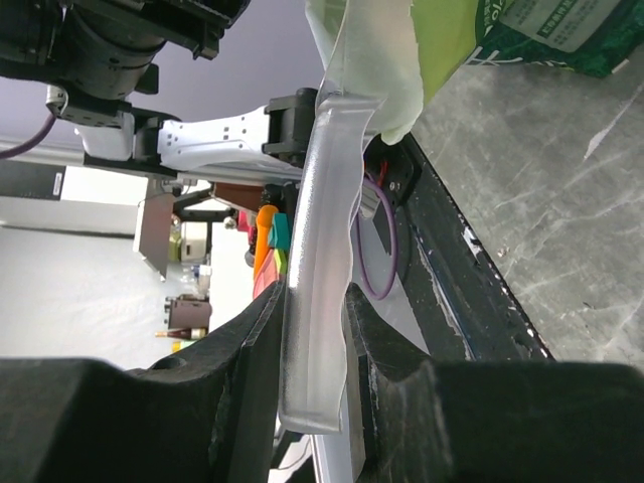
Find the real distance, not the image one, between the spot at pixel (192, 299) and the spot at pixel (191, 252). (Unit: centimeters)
~55.1 cm

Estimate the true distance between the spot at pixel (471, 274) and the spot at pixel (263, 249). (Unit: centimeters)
Best guess: 58.5 cm.

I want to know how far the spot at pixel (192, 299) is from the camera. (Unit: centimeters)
Close to 268.2 cm.

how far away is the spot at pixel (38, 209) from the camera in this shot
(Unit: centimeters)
About 290.4 cm.

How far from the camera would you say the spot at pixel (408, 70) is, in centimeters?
Roughly 16.5 cm.

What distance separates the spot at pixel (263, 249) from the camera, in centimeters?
It's 86.1 cm away.

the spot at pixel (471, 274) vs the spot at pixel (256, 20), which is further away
It would be the spot at pixel (256, 20).

